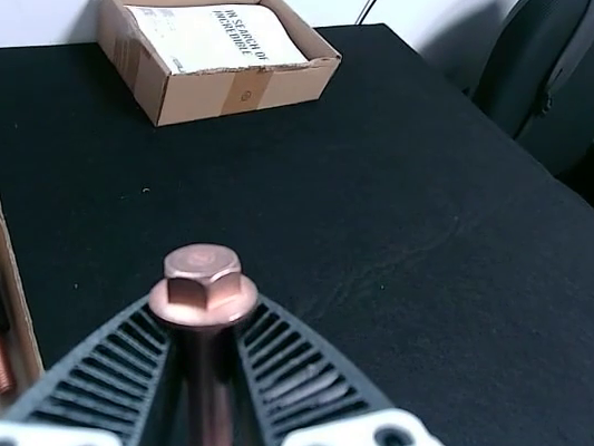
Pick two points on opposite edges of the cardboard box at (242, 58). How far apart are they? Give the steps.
Actual size ≈ 21.1 cm
Edge pixels: (108, 57), (340, 59)
Size in the image = √((340 - 108)² + (59 - 57)²) = 232 px
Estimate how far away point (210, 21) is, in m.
0.466
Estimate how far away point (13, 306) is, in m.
0.254
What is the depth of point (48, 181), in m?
0.340
